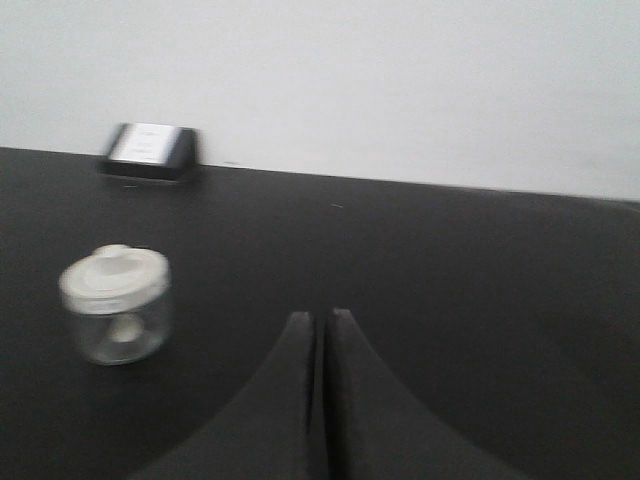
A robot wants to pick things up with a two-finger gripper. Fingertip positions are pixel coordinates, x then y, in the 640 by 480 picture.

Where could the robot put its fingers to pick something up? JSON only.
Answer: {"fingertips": [[60, 298], [172, 273]]}

